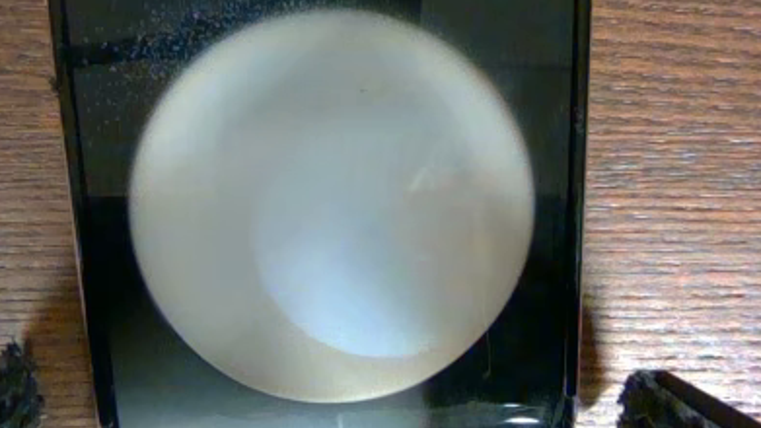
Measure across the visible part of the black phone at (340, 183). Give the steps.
True size ≈ 7.1 cm
Edges: (71, 183), (582, 183)
Size in pixels = 582 - 71 = 511 px
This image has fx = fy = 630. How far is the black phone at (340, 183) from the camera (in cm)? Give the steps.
Distance from the camera = focal length * true size / size in pixels = 630 * 7.1 / 511 = 8.8 cm
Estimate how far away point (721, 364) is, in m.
0.10
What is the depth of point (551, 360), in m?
0.09
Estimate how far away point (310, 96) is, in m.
0.09
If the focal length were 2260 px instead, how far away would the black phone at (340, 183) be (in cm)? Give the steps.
Distance from the camera = focal length * true size / size in pixels = 2260 * 7.1 / 511 = 31.4 cm
